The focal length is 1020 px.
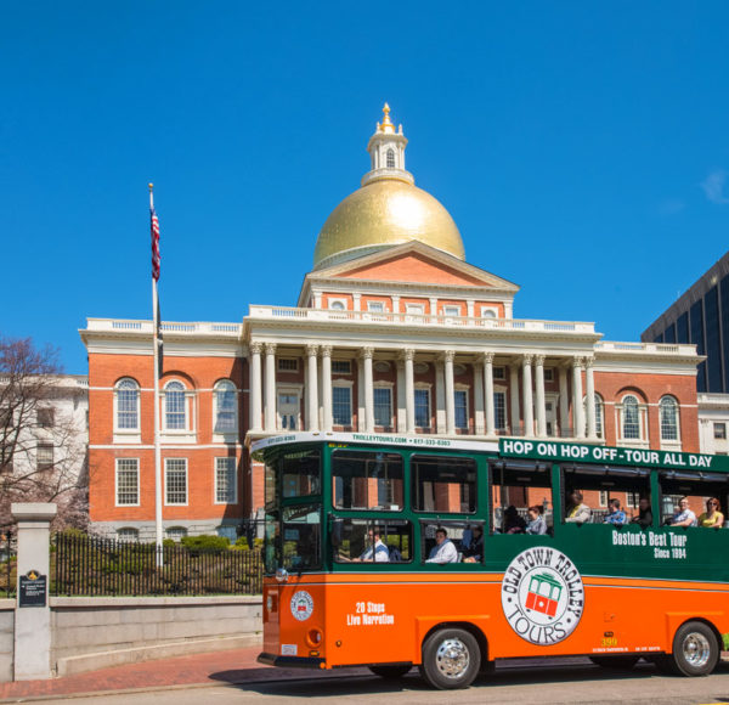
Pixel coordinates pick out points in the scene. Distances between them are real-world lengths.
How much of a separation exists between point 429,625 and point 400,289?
156ft

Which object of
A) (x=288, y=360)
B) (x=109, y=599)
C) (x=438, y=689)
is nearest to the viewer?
(x=438, y=689)

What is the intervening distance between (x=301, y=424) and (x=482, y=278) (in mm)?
14951

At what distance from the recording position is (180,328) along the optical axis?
194 ft

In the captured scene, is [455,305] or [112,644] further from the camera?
[455,305]

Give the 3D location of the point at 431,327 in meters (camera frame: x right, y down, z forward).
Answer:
(3.88, -1.43, 58.59)

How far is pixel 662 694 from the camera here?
1526 centimetres

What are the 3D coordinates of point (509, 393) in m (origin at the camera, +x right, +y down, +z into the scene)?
(8.84, 2.48, 62.06)

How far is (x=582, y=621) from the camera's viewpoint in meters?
16.8

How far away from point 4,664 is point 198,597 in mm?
5015

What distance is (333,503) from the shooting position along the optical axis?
15.0 meters

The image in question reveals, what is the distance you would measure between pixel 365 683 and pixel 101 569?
712 cm

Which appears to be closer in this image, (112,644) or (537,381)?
(112,644)

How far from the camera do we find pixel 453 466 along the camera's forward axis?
16094 mm

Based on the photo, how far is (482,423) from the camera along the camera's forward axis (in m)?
60.7

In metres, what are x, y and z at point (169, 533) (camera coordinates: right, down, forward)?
(-10.86, 10.05, 56.75)

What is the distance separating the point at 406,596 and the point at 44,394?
1542 inches

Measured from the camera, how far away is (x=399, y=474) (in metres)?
15.7

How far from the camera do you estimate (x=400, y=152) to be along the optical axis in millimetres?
73875

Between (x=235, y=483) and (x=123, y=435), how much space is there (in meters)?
6.82

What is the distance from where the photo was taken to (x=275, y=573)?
52.2ft

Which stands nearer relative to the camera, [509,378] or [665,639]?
[665,639]

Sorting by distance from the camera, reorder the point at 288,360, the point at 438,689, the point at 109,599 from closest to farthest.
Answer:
the point at 438,689 → the point at 109,599 → the point at 288,360
